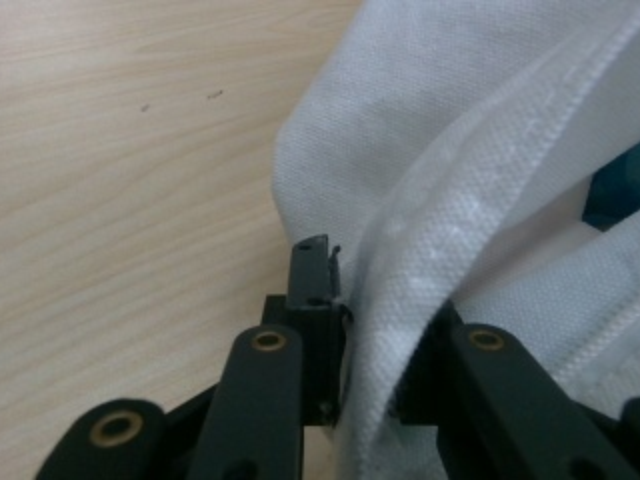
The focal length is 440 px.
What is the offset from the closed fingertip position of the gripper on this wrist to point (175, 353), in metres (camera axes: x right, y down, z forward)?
(-0.058, 0.031, 0.033)

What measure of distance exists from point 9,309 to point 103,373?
38 mm

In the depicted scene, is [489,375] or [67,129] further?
[67,129]

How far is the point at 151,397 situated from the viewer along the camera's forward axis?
138 millimetres

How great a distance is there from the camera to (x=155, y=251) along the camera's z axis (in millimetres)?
162

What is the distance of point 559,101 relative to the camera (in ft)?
0.229

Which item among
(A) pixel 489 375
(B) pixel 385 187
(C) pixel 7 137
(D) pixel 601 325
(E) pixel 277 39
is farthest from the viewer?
(E) pixel 277 39

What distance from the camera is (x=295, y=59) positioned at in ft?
0.768

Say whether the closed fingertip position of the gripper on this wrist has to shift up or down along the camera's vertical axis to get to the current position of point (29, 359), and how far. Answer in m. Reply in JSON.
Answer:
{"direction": "down", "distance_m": 0.030}

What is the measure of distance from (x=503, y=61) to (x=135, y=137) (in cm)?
14.9

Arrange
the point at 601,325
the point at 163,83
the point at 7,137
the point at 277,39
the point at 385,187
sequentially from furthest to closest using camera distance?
the point at 277,39 > the point at 163,83 > the point at 7,137 > the point at 385,187 > the point at 601,325

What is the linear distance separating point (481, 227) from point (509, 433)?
0.033 metres

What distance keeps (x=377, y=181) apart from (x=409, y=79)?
2.6 cm

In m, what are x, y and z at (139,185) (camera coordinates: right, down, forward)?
(-0.073, -0.022, 0.174)

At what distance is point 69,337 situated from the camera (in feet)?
0.462

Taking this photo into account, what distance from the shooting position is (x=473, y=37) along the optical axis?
0.325 feet

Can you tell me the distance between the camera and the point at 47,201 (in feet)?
0.528

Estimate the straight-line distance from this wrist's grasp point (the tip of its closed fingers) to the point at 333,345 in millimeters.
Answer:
36

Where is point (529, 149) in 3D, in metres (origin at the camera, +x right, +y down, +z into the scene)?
(0.034, -0.015, 0.071)

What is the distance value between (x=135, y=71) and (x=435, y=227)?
0.601ft

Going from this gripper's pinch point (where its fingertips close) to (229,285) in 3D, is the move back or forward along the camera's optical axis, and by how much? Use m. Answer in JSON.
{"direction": "forward", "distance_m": 0.050}

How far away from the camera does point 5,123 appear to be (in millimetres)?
172

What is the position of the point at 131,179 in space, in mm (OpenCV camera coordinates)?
(-76, -25, 174)

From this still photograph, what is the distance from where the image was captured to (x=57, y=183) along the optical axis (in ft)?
0.543

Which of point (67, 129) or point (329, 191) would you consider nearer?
point (329, 191)

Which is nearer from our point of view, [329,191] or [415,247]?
[415,247]

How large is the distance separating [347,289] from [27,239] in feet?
0.406
